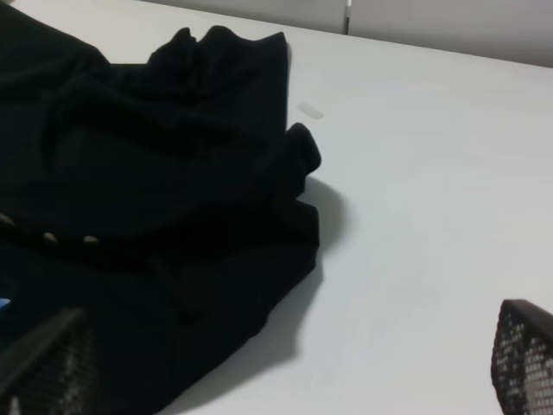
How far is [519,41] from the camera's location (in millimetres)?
652

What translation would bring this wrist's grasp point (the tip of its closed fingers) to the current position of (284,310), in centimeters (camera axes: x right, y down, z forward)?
(0.4, 5.1, 30.3)

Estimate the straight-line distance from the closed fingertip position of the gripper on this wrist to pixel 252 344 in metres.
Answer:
0.293

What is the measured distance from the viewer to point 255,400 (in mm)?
375

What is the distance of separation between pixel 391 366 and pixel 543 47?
18.78 inches

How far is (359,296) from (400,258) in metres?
0.056

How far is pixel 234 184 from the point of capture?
449 millimetres

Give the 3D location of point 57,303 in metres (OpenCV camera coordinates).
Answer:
(-0.173, 0.073, 0.417)

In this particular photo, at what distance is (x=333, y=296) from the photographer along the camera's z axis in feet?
1.416

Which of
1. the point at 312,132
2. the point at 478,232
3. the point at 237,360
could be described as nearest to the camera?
the point at 237,360

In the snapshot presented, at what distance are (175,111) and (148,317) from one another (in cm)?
20.4

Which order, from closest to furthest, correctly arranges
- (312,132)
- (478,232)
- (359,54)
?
(478,232) → (312,132) → (359,54)

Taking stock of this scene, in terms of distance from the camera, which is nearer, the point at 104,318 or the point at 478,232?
the point at 104,318

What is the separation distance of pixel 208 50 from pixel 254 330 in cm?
35.1

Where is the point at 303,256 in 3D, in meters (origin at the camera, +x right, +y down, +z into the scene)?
(0.025, 0.039, 0.440)

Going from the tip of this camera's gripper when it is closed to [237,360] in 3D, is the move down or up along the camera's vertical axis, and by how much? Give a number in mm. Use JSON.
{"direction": "down", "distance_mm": 82}

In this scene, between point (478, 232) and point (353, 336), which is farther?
point (478, 232)

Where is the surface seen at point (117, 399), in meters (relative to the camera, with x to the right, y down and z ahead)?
(-0.107, 0.130, 0.360)

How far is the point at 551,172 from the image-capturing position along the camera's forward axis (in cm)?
52.5

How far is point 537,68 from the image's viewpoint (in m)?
0.640

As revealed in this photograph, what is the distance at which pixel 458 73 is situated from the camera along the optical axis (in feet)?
2.077

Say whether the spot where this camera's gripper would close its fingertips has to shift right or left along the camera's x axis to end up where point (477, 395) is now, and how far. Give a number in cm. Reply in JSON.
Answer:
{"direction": "right", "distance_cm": 14.1}

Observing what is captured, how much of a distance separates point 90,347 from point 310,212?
348 mm

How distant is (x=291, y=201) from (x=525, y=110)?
321 mm

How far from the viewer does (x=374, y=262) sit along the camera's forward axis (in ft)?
1.488

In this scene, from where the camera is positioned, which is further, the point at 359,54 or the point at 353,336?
the point at 359,54

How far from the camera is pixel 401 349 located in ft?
1.315
